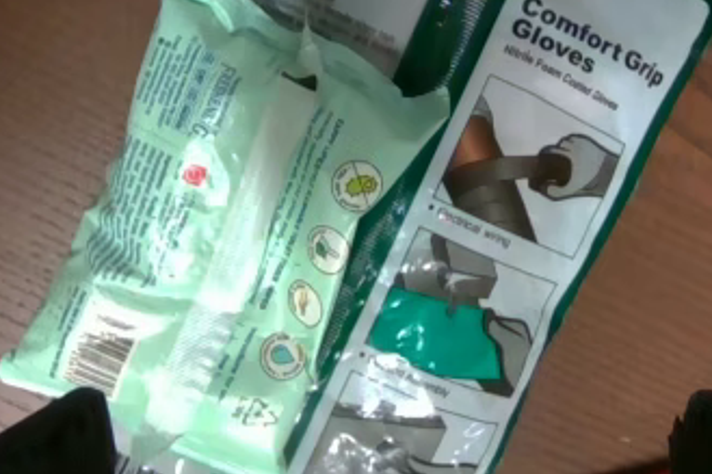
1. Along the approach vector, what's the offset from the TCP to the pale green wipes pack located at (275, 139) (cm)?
About 9.1 centimetres
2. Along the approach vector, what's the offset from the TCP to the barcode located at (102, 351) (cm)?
About 7.5 centimetres
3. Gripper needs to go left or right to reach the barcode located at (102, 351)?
Left
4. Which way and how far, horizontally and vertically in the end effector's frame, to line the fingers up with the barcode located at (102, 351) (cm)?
7.5 centimetres to the left; 4.9 centimetres down
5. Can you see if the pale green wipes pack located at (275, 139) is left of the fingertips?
Yes
